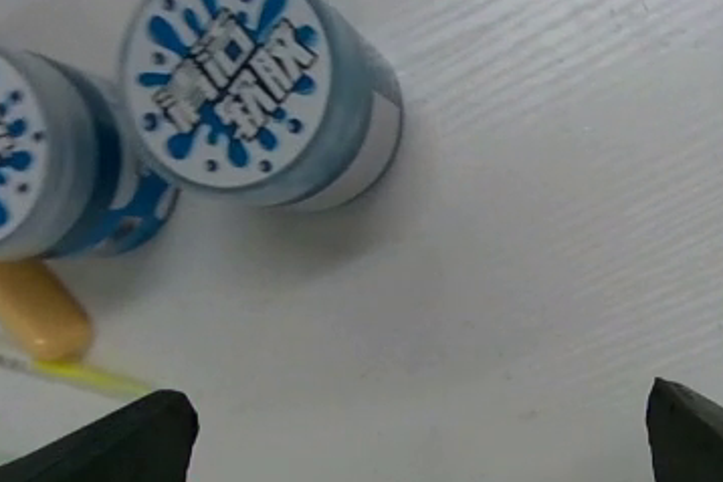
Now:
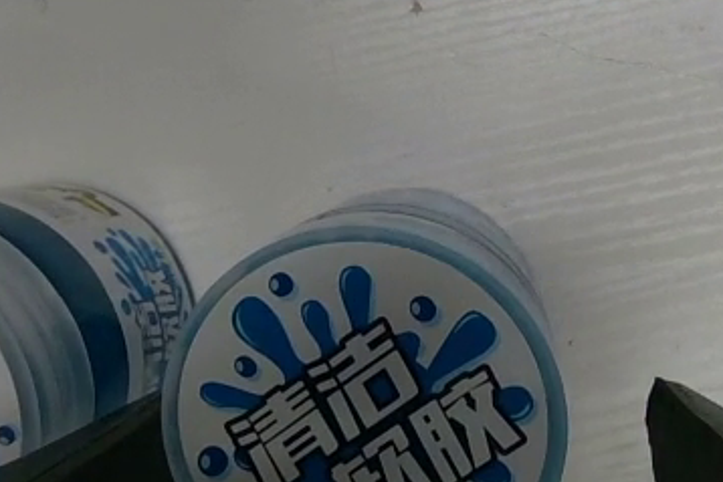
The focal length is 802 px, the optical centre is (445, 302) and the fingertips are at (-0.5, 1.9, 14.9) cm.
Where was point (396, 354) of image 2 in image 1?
[236, 26]
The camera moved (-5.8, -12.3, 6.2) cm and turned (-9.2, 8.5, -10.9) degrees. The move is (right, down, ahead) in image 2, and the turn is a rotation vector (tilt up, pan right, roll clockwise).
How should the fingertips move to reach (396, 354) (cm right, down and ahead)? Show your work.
Match in image 1: (236, 26)
Lens distortion: small
Without the rotation = (236, 26) rotated by (9.2, -8.5, 10.9) degrees = (159, -198)
Shift in y = -198 - 354 = -552 px
Pixels from centre = -198 - 302 = -500 px
Depth = (focal length × move down - pixels from centre × move ahead) / shift = (802 × (-12.3) - (-500) × 6.2) / (-552) = (-9864.6 - (-3100)) / (-552) = -6764.6 / (-552) = 12.3 cm
Right of the camera = (x - centre x) × depth / focal length = (396 - 445) × 12.3 / 802 = -0.8 cm
Down from the camera = (y - centre y) × depth / focal length = (354 - 302) × 12.3 / 802 = 0.8 cm
Offset = (right, down, depth) - fingertips = (-0.8, 0.8, 12.3) - (-0.5, 1.9, 14.9) = (-0.3, -1.1, -2.6) cm
Between the fingers? no
